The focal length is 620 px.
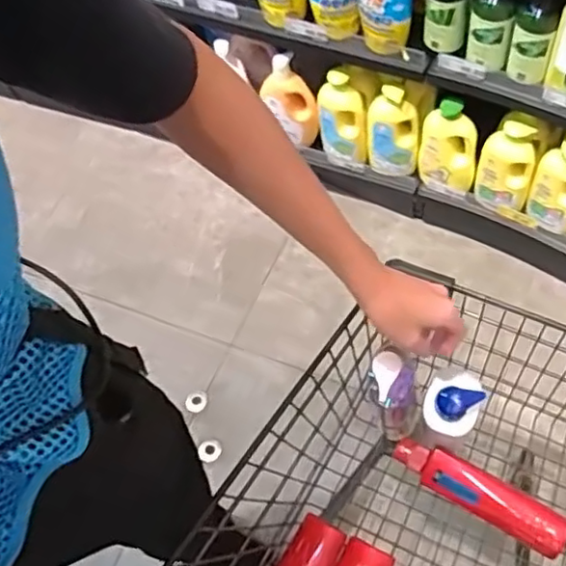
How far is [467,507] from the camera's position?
78.7 cm

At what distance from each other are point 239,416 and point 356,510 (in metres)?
0.582

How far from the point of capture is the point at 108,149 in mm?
1839

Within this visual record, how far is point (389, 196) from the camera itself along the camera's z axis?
149.3 centimetres

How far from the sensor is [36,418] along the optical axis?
0.462 metres

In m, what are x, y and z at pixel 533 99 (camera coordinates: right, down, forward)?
(0.470, -0.342, 1.067)

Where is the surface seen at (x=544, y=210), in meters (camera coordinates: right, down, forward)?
(0.573, -0.158, 1.259)

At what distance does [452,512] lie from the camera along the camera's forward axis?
81.7 cm

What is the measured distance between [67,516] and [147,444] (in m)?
0.092

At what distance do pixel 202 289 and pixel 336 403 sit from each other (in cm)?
84.6

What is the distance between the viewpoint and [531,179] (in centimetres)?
121.3

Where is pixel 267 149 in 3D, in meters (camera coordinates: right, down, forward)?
(-0.007, -0.098, 0.456)

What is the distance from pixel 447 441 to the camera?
857mm

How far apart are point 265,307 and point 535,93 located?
793mm

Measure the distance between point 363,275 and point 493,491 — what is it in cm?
41.4

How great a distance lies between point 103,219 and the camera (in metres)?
1.641

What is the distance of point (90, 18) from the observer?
0.276m

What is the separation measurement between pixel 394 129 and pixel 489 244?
38.0cm
